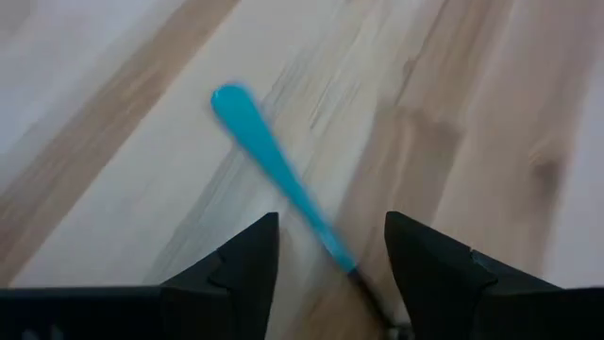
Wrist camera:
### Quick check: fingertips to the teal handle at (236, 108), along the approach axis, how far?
4.2 cm forward.

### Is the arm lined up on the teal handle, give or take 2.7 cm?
no

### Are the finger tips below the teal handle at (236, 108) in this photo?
Yes.

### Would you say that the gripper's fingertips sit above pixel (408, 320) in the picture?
Yes.

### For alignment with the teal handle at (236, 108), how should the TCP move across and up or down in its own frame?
4.1 cm left, 3.6 cm up.

